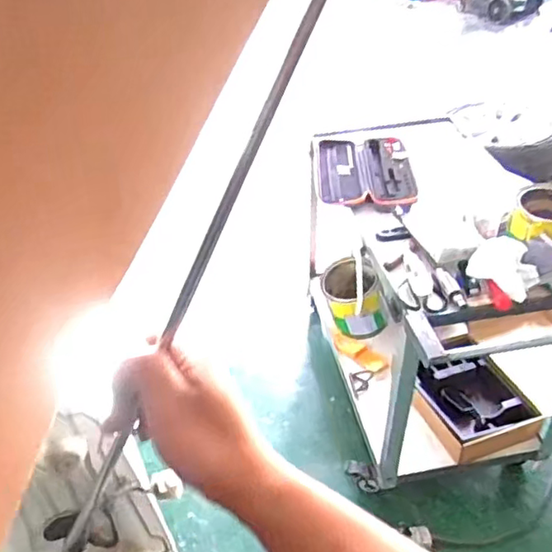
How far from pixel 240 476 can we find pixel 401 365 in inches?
40.84

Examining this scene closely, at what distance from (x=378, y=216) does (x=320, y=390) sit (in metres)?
0.691

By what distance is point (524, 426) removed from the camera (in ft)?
5.482

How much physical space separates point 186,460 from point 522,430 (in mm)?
1509

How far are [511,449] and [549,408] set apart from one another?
162 millimetres

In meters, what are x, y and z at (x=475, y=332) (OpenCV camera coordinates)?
(0.608, 0.171, 1.896)

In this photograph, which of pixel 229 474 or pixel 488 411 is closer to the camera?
pixel 229 474

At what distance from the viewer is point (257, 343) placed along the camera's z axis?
2.044 metres

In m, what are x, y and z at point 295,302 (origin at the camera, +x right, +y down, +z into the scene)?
(0.071, 0.095, 2.235)

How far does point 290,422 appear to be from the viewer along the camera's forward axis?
1.947m

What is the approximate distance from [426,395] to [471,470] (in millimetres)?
260

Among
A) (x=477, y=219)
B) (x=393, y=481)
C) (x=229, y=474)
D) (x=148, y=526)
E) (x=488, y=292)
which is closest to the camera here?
(x=229, y=474)

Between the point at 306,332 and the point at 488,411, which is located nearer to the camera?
the point at 488,411

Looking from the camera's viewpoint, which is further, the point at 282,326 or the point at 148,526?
the point at 282,326

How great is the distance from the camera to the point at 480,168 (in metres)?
1.634

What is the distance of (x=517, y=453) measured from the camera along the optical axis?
1.687m

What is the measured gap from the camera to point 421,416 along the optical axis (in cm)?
169.3

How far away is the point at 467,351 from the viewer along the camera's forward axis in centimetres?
182.1

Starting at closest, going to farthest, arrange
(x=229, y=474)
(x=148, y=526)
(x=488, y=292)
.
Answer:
1. (x=229, y=474)
2. (x=148, y=526)
3. (x=488, y=292)

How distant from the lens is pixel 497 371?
70.15 inches

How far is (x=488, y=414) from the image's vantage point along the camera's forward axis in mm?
1734

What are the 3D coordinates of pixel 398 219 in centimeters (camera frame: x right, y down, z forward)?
(30.0, -13.9, 152.6)

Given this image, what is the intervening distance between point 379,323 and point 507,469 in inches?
23.48
